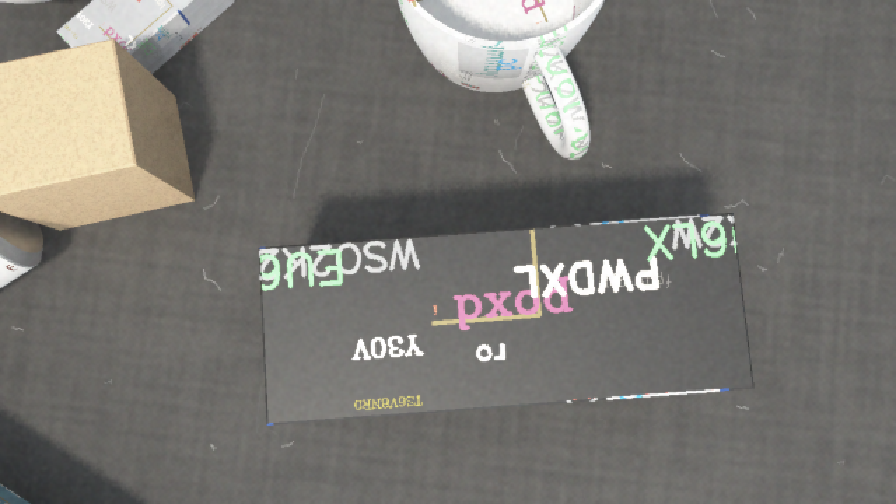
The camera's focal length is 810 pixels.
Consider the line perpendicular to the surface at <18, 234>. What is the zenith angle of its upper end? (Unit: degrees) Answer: 90
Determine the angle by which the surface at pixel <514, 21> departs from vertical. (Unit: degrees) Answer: 90
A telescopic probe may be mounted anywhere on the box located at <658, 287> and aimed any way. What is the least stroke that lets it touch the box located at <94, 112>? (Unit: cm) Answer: 5.6
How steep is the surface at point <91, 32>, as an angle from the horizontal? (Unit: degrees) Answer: 0
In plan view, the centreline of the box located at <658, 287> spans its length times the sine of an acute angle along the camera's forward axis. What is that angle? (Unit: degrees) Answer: 4
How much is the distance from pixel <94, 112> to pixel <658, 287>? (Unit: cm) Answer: 21.4
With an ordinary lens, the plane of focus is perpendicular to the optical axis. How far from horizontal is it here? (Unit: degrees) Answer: 7
